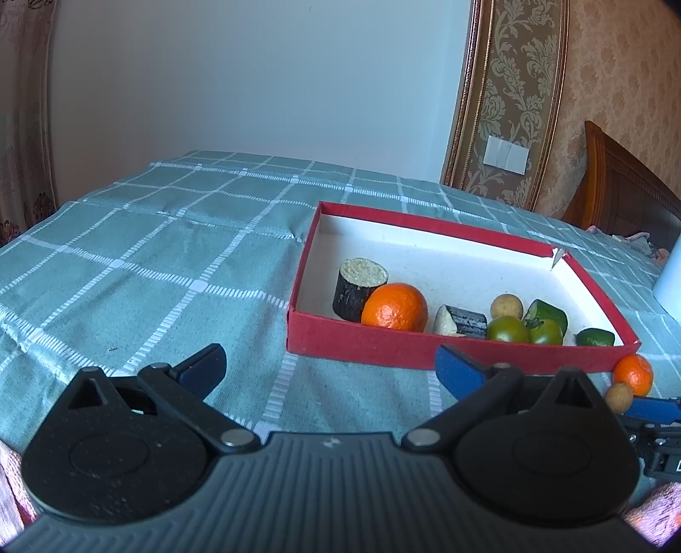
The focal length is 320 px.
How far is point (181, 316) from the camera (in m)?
0.196
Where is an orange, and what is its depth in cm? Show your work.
Position in the image: (398, 306)
Edge pixels: (366, 301), (427, 310)
Size in the image = √((427 - 366)² + (310 - 301)²) = 62 px
True size ≈ 3.7 cm
Depth = focal length × true size / size in the image = 320 × 3.7 / 62 = 19.1 cm
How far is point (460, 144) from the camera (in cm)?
76.0
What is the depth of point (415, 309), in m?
0.176
